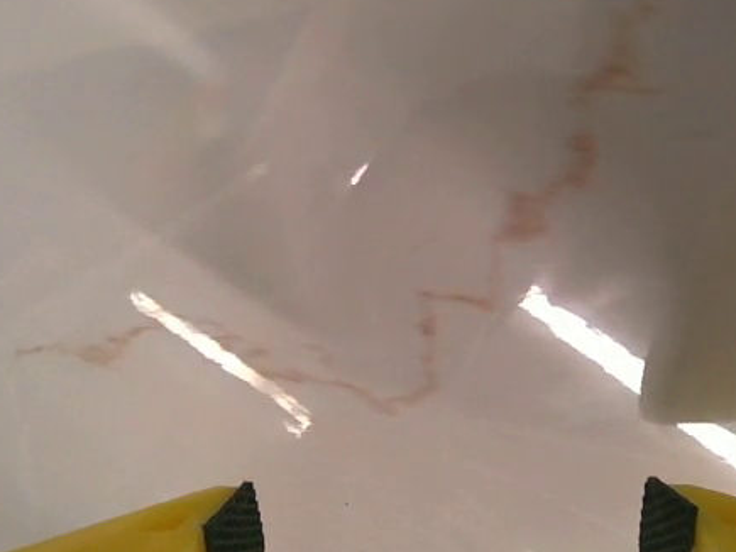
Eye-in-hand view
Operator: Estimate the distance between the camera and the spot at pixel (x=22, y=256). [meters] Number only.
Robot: 0.131
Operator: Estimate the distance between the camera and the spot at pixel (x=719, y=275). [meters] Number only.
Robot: 0.085
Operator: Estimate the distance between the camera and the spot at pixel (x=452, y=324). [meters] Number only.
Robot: 0.104
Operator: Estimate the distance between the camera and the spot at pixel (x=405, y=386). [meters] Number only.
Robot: 0.113
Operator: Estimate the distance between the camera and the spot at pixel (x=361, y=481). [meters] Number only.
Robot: 0.127
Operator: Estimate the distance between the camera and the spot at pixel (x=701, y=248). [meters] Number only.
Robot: 0.085
